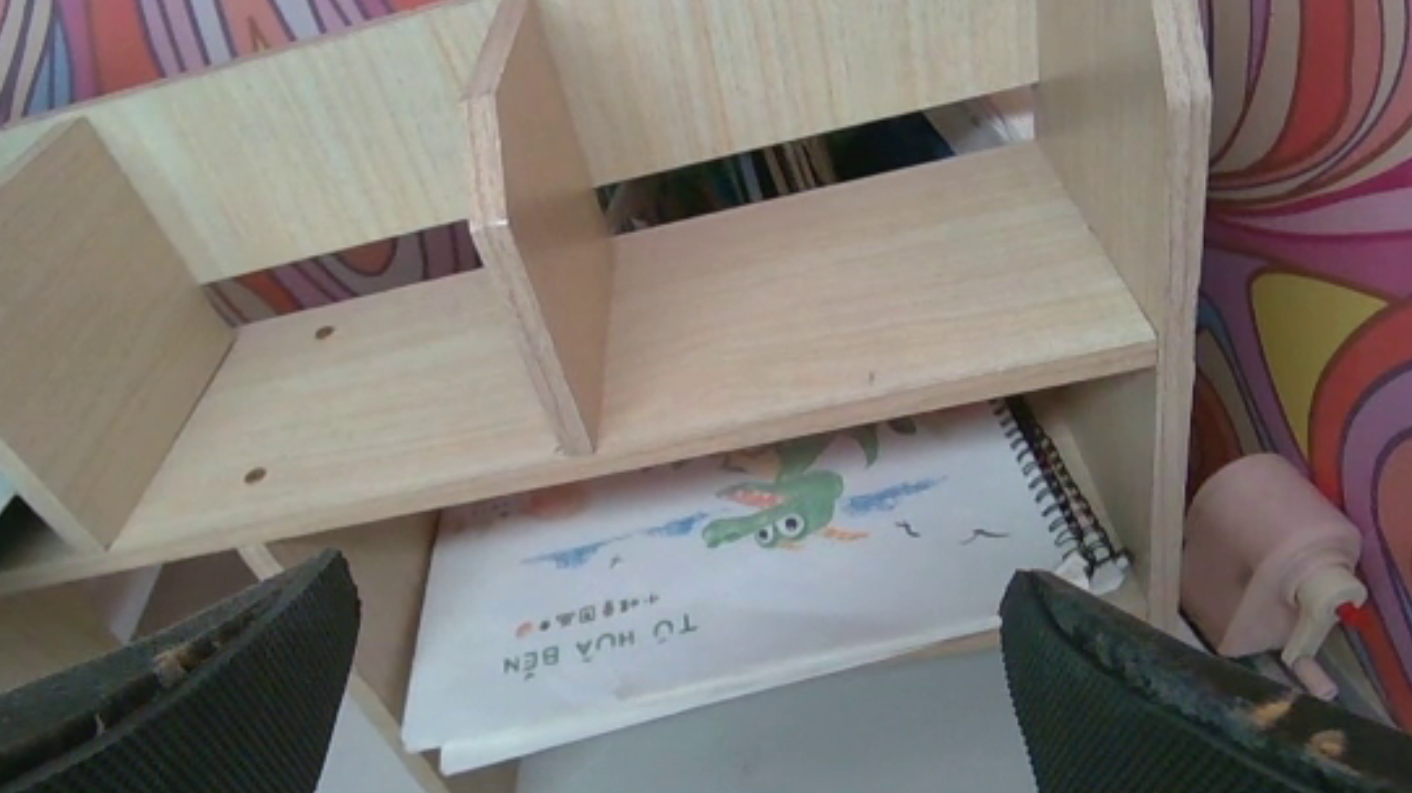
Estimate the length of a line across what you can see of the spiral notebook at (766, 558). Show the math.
Actual size ≈ 29.5 cm
Endpoints: (416, 653), (1076, 475)
Size in the image = √((1076 − 416)² + (653 − 475)²) = 684 px
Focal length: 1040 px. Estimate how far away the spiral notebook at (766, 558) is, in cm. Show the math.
Distance from the camera = focal length × actual size / size in the image = 1040 × 29.5 / 684 = 44.9 cm
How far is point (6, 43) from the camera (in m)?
0.64
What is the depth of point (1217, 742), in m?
0.09
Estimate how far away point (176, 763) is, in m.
0.10
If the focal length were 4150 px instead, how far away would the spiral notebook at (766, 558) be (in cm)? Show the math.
Distance from the camera = focal length × actual size / size in the image = 4150 × 29.5 / 684 = 179.0 cm
